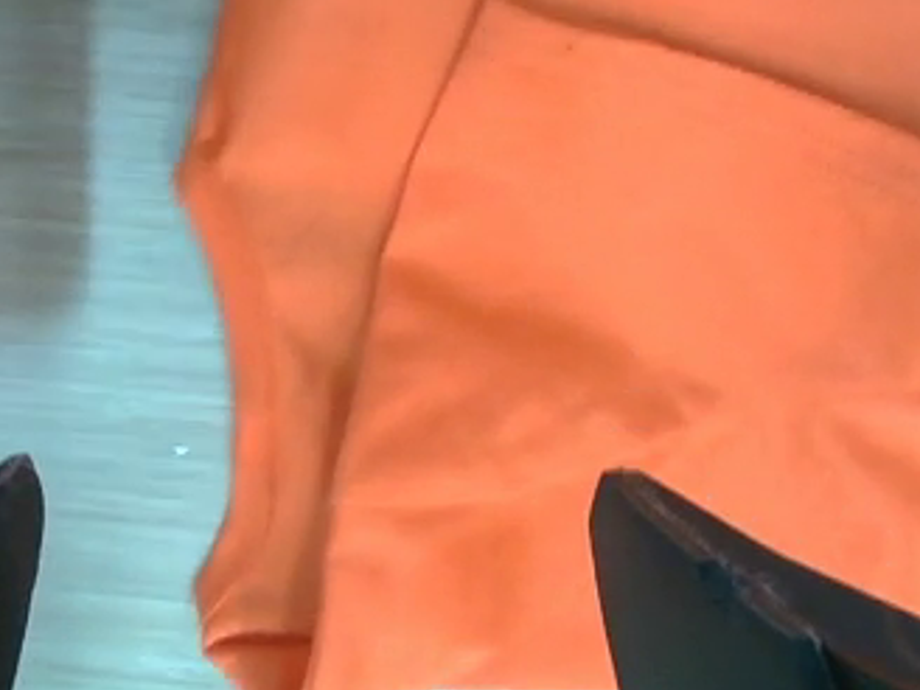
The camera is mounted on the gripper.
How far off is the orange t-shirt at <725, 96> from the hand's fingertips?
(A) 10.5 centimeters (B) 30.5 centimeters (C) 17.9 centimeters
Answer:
(C)
